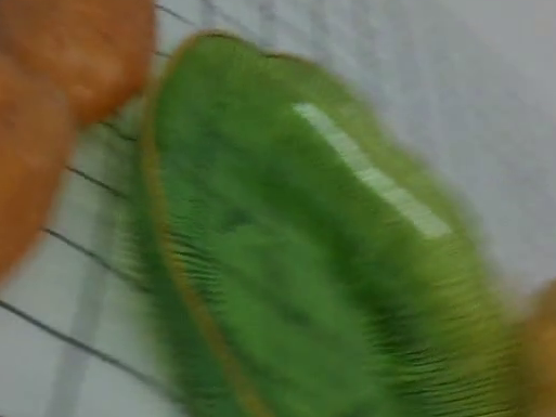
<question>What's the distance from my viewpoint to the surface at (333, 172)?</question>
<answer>Approximately 48.6 cm.</answer>
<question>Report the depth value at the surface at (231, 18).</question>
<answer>Approximately 57.8 cm.</answer>
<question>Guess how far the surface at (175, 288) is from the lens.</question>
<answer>Approximately 32.0 cm.</answer>
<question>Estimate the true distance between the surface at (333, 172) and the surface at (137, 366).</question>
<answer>Approximately 18.8 cm.</answer>
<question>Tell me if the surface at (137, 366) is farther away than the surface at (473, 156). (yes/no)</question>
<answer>No.</answer>
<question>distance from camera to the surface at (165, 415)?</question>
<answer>Approximately 32.6 cm.</answer>
